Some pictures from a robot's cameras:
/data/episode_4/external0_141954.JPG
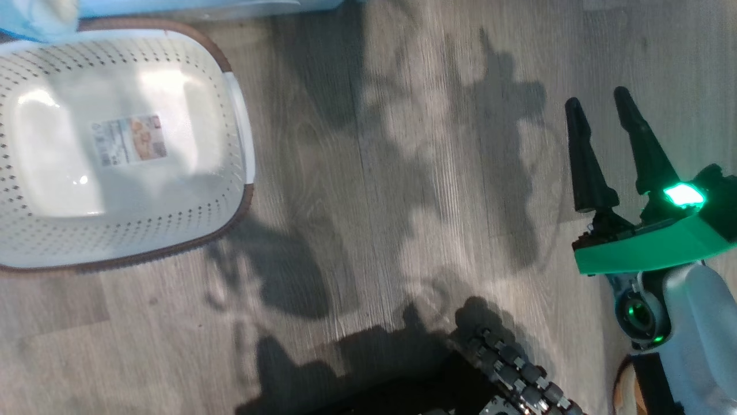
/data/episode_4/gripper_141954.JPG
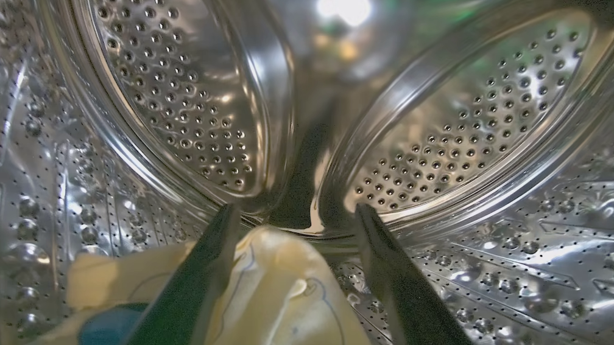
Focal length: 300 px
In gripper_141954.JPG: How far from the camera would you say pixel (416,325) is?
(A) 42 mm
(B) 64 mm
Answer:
B
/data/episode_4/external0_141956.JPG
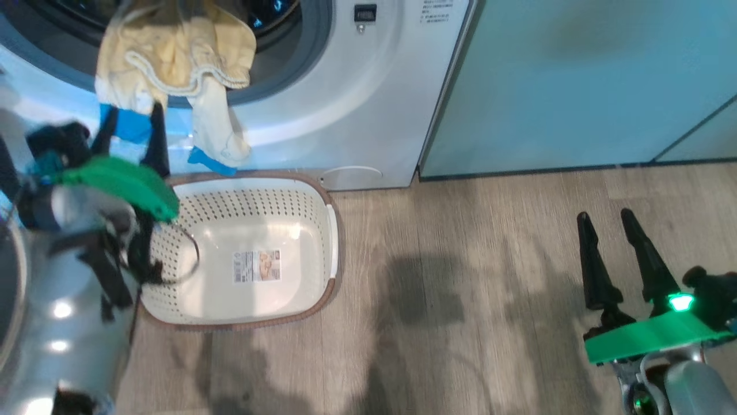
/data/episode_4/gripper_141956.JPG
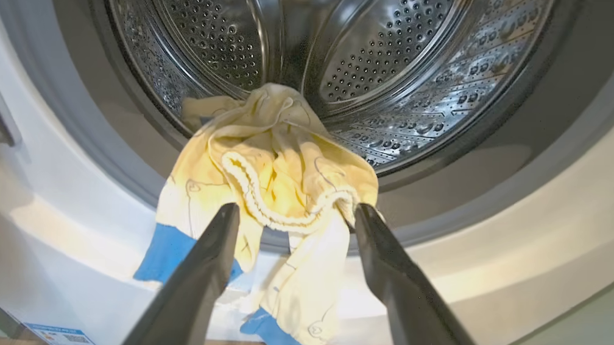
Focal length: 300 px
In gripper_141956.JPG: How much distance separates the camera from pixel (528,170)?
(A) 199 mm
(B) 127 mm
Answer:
A
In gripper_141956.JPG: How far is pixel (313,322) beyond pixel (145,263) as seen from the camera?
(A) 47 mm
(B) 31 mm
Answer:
A
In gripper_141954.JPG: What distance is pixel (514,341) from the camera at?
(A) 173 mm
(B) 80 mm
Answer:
A
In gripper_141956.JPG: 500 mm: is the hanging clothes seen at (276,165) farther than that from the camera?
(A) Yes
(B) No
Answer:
B
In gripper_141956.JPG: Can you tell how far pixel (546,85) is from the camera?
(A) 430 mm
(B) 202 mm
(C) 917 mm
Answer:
B
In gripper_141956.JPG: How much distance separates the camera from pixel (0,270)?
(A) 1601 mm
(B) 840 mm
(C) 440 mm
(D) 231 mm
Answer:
D
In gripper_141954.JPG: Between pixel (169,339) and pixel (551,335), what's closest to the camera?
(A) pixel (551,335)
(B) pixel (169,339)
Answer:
B
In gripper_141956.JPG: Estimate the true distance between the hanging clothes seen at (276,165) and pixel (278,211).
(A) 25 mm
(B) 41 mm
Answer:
B
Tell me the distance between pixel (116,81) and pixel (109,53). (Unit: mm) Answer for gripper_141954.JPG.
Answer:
19 mm
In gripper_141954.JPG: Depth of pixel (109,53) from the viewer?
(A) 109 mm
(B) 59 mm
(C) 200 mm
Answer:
C
